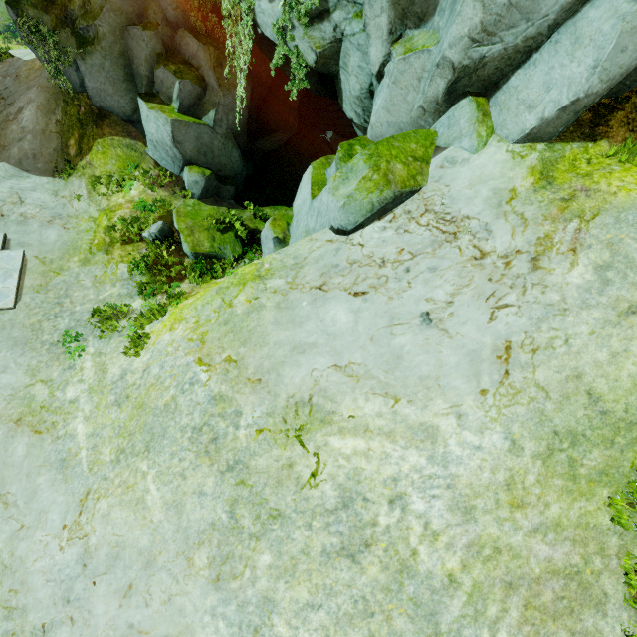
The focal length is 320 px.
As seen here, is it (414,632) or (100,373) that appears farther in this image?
(100,373)

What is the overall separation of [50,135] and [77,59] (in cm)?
332

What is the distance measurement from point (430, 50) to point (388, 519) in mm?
8457

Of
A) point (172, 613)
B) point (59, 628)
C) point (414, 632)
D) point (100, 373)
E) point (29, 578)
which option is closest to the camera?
point (414, 632)

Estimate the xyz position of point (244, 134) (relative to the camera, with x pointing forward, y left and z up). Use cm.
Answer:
(1341, 312, 773)

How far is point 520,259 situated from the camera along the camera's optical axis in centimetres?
549

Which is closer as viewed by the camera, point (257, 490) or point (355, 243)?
point (257, 490)

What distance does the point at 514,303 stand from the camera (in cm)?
530

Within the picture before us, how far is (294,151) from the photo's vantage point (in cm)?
1688

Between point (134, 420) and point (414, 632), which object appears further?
point (134, 420)

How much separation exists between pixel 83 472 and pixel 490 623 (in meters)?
8.87

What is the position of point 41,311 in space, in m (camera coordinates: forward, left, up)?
(10.47, 9.11, 0.25)

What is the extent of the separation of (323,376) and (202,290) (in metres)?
6.06

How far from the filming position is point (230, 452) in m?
6.06

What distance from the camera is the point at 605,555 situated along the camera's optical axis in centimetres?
466

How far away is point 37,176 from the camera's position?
42.7 ft

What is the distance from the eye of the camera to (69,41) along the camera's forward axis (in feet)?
36.5

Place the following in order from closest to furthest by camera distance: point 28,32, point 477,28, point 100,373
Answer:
1. point 477,28
2. point 100,373
3. point 28,32

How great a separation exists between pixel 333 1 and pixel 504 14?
3782mm

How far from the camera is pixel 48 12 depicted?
35.8 feet

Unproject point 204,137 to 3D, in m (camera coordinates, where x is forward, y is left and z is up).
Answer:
(12.25, 4.38, 6.95)

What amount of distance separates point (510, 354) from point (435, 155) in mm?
4412

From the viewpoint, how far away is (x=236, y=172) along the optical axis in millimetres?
13875
